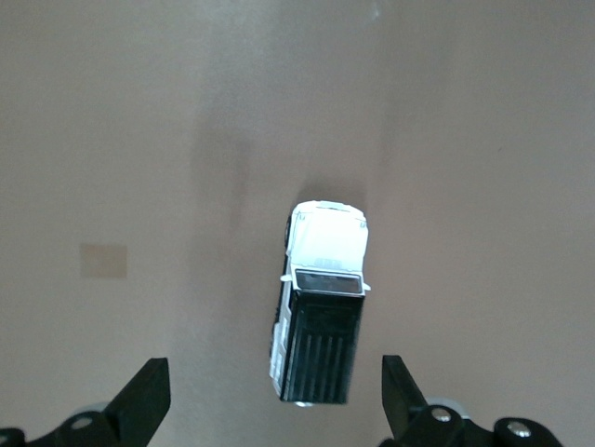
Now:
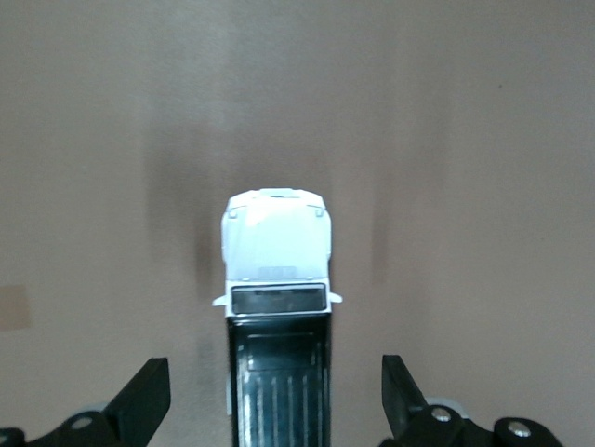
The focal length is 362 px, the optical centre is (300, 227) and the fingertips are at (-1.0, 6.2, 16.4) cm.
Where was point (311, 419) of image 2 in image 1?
[339, 367]
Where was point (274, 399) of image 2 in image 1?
[316, 350]
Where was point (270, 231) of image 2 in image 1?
[326, 233]
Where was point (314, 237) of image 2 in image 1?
[356, 241]
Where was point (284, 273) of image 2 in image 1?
[332, 264]
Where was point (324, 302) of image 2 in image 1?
[360, 288]
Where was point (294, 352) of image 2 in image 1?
[335, 320]
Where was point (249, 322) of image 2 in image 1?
[308, 295]
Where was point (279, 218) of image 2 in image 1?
[334, 224]
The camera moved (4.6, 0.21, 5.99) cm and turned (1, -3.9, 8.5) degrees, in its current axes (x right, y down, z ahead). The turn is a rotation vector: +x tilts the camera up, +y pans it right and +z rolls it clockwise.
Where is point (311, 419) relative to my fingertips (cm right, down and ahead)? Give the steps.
Match in image 1: (339, 367)
Lens distortion: small
Without the rotation = (339, 367) rotated by (-1, 3.9, -8.5) degrees = (386, 367)
Parallax in x = 386 - 311 = 75 px
Pixels from centre = 386 - 300 = 86 px
Depth = (focal length × move right - pixels from centre × move ahead) / parallax = (362 × 4.6 - 86 × 5.99) / 75 = (1665.2 - 515.14) / 75 = 1150.06 / 75 = 15.3 cm
Right of the camera = (x - centre x) × depth / focal length = (311 - 300) × 15.3 / 362 = 0.5 cm
Down from the camera = (y - centre y) × depth / focal length = (419 - 227) × 15.3 / 362 = 8.1 cm
From the fingertips = (right, down, depth) - fingertips = (0.5, 8.1, 15.3) - (-1.0, 6.2, 16.4) = (1.5, 1.9, -1.1) cm
Between the fingers? no
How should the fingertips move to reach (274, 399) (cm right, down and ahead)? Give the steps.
Match in image 1: (316, 350)
Lens distortion: small
Without the rotation = (316, 350) rotated by (-1, 3.9, -8.5) degrees = (360, 352)
Parallax in x = 360 - 274 = 86 px
Pixels from centre = 360 - 300 = 60 px
Depth = (focal length × move right - pixels from centre × move ahead) / parallax = (362 × 4.6 - 60 × 5.99) / 86 = (1665.2 - 359.4) / 86 = 1305.8 / 86 = 15.2 cm
Right of the camera = (x - centre x) × depth / focal length = (274 - 300) × 15.2 / 362 = -1.1 cm
Down from the camera = (y - centre y) × depth / focal length = (399 - 227) × 15.2 / 362 = 7.2 cm
From the fingertips = (right, down, depth) - fingertips = (-1.1, 7.2, 15.2) - (-1.0, 6.2, 16.4) = (-0.1, 1.0, -1.2) cm
Between the fingers? yes
